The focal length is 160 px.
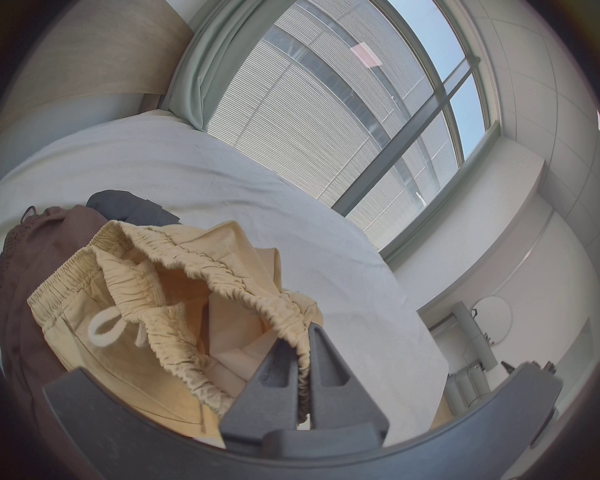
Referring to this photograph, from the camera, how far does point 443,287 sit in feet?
4.714

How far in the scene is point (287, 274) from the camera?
38.2 cm

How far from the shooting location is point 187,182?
35.8 cm

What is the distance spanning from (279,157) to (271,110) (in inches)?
13.34

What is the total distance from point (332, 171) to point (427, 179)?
1206mm

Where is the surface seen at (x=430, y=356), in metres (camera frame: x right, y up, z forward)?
(0.670, -0.590, 0.568)

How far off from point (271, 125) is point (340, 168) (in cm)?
67.6

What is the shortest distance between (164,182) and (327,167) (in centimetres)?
121.9

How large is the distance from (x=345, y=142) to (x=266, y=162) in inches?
25.76

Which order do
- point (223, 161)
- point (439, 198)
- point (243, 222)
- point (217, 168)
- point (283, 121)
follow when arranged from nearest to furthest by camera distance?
1. point (243, 222)
2. point (217, 168)
3. point (223, 161)
4. point (283, 121)
5. point (439, 198)

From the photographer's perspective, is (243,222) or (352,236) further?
(352,236)

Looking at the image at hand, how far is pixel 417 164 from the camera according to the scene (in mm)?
1342

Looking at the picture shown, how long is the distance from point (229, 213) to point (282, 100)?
95.1 centimetres

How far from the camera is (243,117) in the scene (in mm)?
850

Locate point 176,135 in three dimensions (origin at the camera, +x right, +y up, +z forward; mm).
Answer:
(-502, 431, 489)

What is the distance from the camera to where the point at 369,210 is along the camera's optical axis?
1578mm

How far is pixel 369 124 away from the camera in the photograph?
108.7cm

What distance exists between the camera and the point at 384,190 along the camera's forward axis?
4.779 ft

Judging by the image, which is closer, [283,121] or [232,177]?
[232,177]

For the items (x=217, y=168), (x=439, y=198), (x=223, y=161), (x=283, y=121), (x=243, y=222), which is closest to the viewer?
(x=243, y=222)

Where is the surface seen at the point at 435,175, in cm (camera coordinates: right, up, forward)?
(161.2, 77.4, 148.3)

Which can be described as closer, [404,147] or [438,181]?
[404,147]

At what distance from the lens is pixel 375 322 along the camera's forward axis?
0.484 metres
